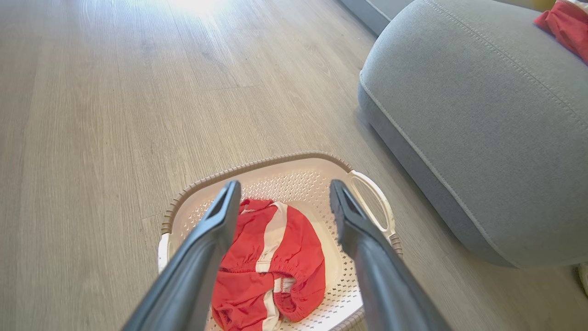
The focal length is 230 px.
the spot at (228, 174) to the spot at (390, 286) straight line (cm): 28.3
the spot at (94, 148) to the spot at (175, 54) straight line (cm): 36.4
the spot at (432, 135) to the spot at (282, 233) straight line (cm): 35.9
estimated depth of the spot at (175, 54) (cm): 66.4
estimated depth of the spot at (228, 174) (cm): 31.6
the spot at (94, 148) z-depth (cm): 45.3
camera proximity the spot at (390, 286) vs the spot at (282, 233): spot at (390, 286)
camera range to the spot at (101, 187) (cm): 41.6
